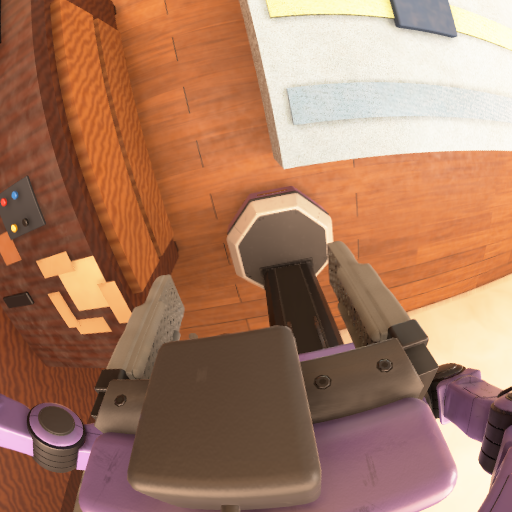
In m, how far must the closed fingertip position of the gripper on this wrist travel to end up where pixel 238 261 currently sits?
1.044

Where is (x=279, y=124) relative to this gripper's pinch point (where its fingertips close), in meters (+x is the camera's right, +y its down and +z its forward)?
(0.069, -0.385, 0.517)

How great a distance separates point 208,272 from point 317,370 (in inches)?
57.63

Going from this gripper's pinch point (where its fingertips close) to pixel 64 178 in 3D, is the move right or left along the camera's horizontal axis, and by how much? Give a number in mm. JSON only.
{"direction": "left", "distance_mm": 452}

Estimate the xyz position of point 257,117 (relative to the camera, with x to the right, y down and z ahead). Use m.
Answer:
(0.007, -0.651, 1.112)

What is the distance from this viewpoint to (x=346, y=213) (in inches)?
53.53

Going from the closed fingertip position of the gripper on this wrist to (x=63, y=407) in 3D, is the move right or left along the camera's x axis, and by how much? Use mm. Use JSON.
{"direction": "left", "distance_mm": 290}

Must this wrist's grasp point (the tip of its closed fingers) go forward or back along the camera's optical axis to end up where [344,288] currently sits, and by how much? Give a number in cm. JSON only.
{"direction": "back", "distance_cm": 4.3}

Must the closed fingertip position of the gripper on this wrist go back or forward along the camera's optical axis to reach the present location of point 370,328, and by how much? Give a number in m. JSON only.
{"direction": "back", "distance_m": 0.070}

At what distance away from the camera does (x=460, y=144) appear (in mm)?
688

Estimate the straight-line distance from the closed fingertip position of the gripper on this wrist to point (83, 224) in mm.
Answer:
589

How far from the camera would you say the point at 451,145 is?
0.692m

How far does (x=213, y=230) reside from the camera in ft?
4.517

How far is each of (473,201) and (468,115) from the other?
1024 mm

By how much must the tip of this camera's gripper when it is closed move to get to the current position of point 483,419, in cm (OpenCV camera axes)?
(29.1, 19.3, 3.6)

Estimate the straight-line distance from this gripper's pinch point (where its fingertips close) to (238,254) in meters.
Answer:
1.016

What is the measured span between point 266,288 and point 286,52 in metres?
0.881

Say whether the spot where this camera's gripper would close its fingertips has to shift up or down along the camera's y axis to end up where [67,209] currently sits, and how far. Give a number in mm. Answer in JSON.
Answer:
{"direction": "up", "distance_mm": 127}

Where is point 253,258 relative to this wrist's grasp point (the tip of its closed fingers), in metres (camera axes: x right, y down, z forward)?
(-0.008, -0.002, 1.025)

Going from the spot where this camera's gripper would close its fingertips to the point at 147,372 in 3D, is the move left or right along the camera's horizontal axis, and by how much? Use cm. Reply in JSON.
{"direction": "left", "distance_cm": 4.4}
